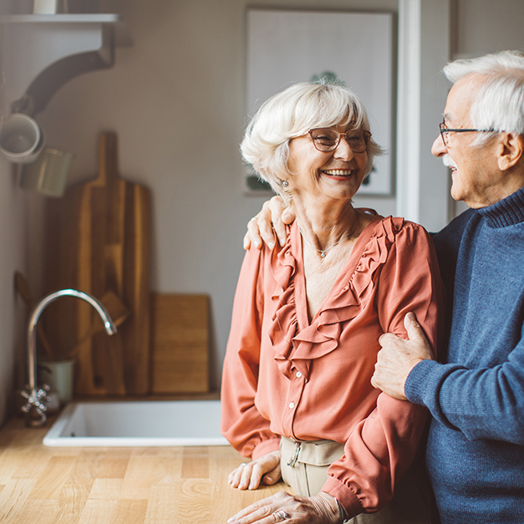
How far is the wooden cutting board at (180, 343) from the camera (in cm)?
208.2
